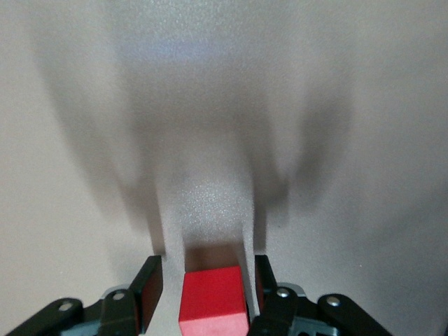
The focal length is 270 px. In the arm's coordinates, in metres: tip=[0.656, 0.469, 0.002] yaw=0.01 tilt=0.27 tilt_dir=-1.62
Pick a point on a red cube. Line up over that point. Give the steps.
Red cube: pixel (213, 311)
Going straight down, the gripper lands at: (207, 267)
Error right in the image ~ 0.005 m
Error up in the image ~ 0.000 m
Image right, in the arm's axes = (cos(yaw), sin(yaw)) = (cos(0.01), sin(0.01)) = (1.000, 0.010)
Image up, in the arm's axes = (-sin(yaw), cos(yaw)) = (-0.010, 1.000)
Move = error right * image right + error up * image up = 0.005 * (1.000, 0.010) + 0.000 * (-0.010, 1.000) = (0.005, 0.000) m
New position = tip + move = (0.656, 0.469) + (0.005, 0.000) = (0.661, 0.469) m
Length of the move = sqrt(0.005**2 + 0.000**2) = 0.005 m
Lined up before moving (within 0.02 m)? 0.005 < 0.02, so yes
